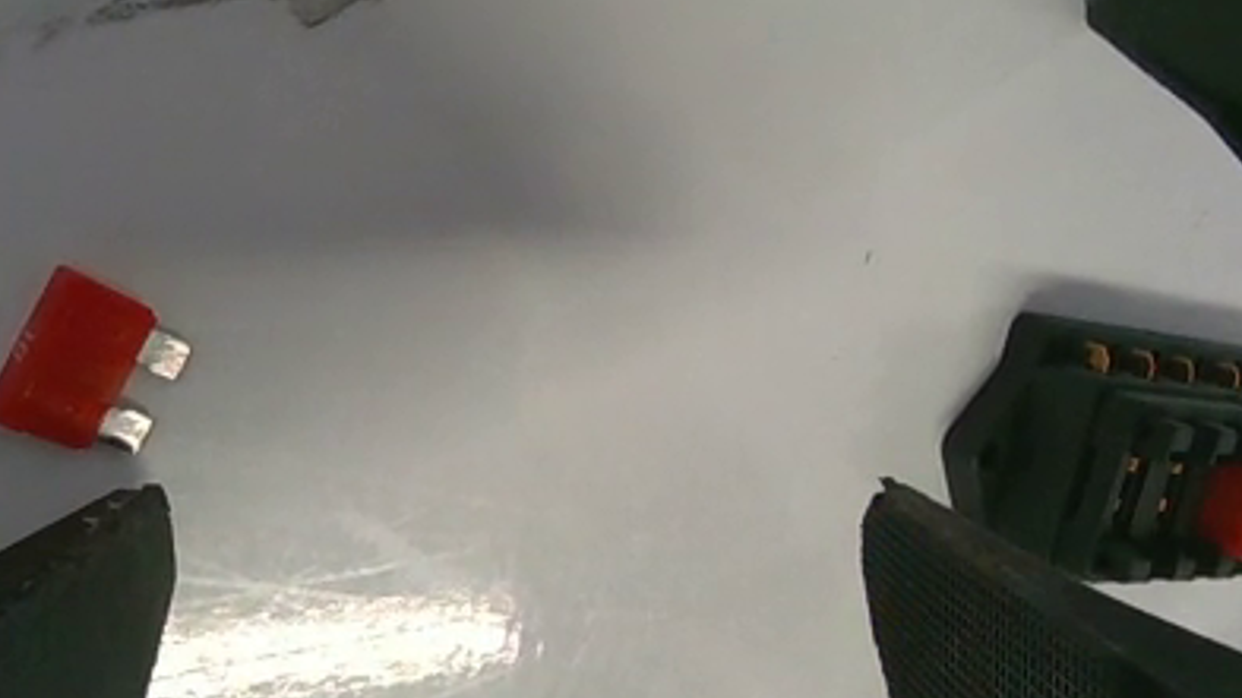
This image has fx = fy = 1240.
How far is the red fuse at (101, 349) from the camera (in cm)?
13.9
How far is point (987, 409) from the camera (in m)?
0.232
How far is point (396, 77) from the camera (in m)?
0.154
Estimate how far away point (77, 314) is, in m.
0.140
